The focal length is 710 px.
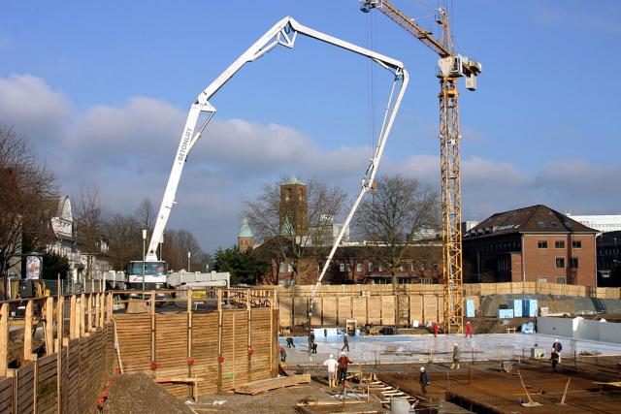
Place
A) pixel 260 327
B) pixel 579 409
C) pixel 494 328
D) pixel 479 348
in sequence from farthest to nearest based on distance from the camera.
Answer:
pixel 494 328 → pixel 479 348 → pixel 260 327 → pixel 579 409

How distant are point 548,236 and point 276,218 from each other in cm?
3148

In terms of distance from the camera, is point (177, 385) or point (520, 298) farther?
point (520, 298)

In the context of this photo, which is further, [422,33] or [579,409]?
[422,33]

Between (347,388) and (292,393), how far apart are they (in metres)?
2.16

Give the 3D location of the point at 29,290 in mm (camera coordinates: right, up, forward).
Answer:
(-15084, -4481, 38312)

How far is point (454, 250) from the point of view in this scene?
60.6m

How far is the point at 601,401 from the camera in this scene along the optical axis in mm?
24844

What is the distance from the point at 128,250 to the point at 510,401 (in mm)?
49741

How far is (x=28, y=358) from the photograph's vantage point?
36.0 feet

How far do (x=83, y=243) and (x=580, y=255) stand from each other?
174ft

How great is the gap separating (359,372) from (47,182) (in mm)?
23712

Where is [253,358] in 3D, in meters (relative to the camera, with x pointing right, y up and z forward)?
(-2.16, -5.77, 27.20)

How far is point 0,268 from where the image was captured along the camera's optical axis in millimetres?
41375

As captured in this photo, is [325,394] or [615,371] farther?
[615,371]

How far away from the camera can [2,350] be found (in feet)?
31.5

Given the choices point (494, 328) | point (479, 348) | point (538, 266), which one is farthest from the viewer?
point (538, 266)

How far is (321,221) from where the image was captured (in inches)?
2840

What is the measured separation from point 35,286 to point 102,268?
87.0 feet

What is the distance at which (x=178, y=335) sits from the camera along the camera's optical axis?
2433 centimetres

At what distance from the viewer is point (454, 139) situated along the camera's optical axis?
196 ft

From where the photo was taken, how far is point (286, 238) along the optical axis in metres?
71.2

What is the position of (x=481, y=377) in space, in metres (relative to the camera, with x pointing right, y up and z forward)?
(7.61, -7.58, 31.69)
